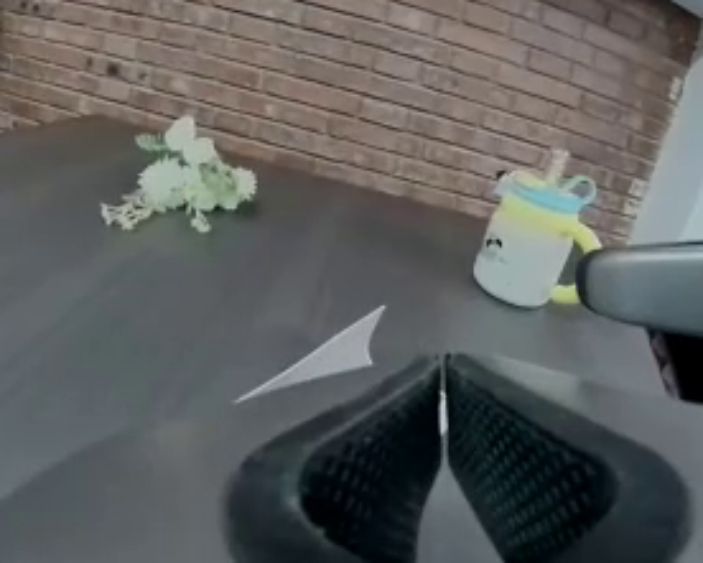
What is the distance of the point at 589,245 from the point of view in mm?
415

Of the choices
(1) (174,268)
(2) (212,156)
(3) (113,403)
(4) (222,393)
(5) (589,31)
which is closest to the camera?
(3) (113,403)

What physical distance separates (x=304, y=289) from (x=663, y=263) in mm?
375

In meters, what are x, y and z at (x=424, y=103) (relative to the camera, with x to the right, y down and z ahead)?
(0.162, -0.416, 0.823)

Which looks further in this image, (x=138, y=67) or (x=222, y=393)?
(x=138, y=67)

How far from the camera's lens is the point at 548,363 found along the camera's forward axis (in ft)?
1.296

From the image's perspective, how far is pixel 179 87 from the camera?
873mm

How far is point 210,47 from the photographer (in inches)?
32.12

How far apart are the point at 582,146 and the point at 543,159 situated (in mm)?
113

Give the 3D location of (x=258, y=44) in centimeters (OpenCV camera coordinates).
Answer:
(-24.3, -54.0, 80.0)

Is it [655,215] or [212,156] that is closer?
[212,156]

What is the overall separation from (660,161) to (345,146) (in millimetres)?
874

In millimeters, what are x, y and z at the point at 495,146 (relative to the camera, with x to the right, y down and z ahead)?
(350, -324, 854)

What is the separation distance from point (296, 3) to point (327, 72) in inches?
7.10

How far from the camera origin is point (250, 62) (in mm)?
824

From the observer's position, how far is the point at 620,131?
2.596 ft

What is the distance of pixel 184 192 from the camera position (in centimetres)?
50.3

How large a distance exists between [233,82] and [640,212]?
3.805 ft

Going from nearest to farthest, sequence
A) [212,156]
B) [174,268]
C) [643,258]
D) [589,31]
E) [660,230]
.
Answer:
[643,258], [174,268], [212,156], [589,31], [660,230]

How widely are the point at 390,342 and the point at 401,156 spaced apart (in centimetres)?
62.4

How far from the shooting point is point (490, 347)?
0.406 metres

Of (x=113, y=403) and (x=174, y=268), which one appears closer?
(x=113, y=403)

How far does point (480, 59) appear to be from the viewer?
75.5cm
